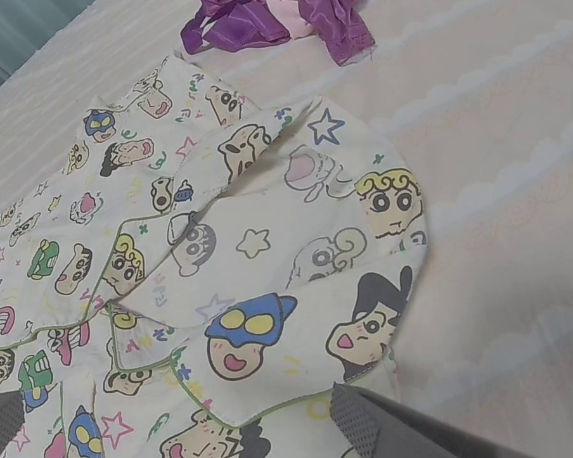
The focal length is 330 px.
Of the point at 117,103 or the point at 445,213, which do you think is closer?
the point at 445,213

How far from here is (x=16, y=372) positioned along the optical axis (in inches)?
8.20

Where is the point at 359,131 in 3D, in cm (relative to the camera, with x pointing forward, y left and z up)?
(20.7, -4.7, 5.9)

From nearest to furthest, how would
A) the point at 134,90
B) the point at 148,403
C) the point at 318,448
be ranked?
the point at 318,448, the point at 148,403, the point at 134,90

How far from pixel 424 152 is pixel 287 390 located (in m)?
0.160

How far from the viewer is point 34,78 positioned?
2.213ft

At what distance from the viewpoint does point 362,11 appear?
303 mm

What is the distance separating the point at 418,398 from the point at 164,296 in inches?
6.55

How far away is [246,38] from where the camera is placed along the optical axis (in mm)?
325

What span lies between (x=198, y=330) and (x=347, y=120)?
0.155m

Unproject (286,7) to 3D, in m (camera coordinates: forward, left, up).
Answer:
(0.290, -0.013, 0.211)

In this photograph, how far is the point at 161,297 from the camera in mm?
217

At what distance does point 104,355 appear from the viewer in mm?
197

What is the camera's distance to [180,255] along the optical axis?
228mm

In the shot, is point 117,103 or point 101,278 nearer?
point 101,278

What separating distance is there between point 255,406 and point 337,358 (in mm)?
48

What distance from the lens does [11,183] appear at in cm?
40.1

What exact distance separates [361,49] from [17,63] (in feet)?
5.368

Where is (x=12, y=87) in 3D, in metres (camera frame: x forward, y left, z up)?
(0.762, 0.850, 0.486)

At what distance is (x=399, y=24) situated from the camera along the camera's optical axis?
0.906ft

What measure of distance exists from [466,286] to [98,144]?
35.1 centimetres

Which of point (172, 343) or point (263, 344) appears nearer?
point (263, 344)

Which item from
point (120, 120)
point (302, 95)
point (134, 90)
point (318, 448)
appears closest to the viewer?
point (318, 448)
